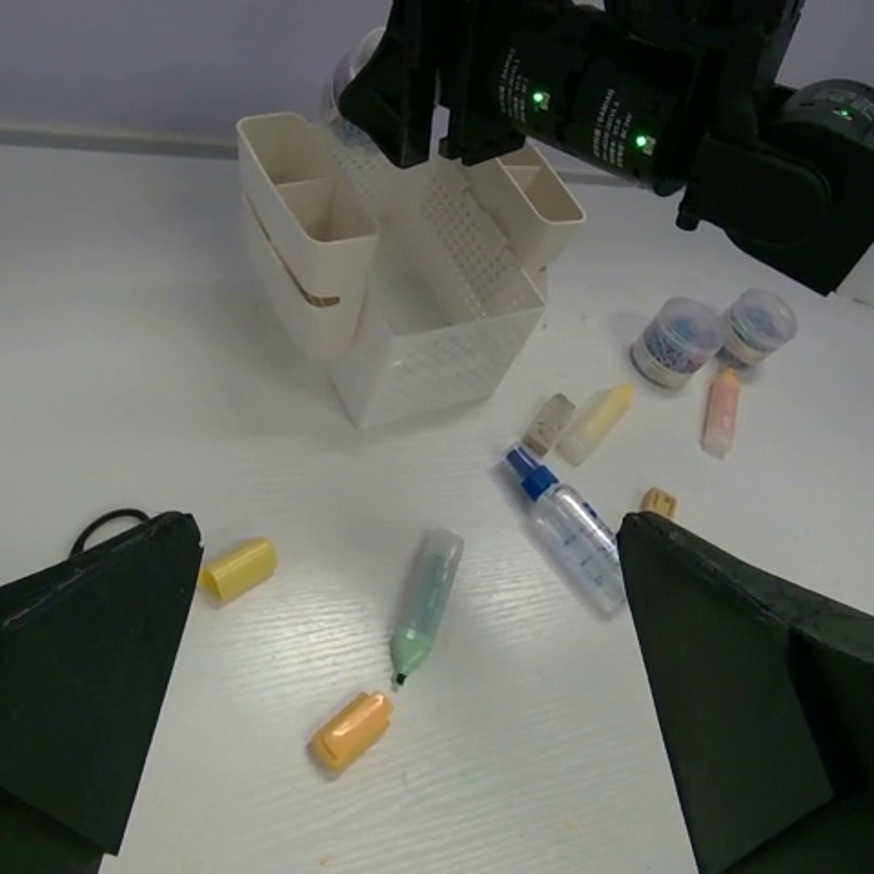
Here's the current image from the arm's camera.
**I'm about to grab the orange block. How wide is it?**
Around 1.0 inches across.

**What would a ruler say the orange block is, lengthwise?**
Somewhere around 1.9 inches.

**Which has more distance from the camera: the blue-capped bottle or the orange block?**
It would be the blue-capped bottle.

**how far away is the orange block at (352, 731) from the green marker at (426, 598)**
Somewhere around 3.6 inches.

